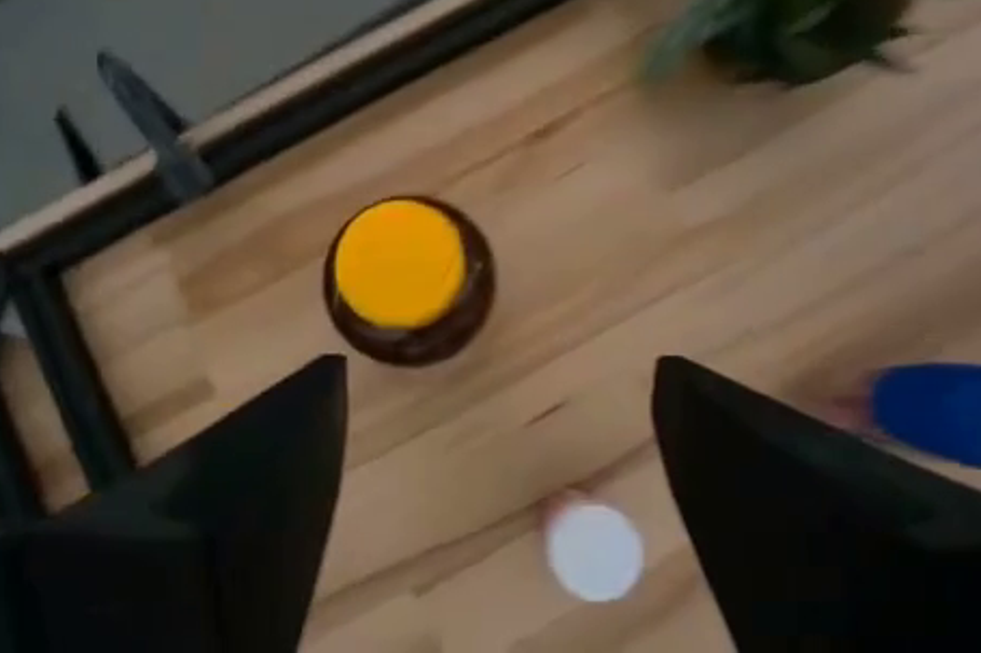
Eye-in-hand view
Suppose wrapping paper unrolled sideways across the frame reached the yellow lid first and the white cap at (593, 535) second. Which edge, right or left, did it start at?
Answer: Left.
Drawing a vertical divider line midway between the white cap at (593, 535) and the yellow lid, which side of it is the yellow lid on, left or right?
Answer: Left.
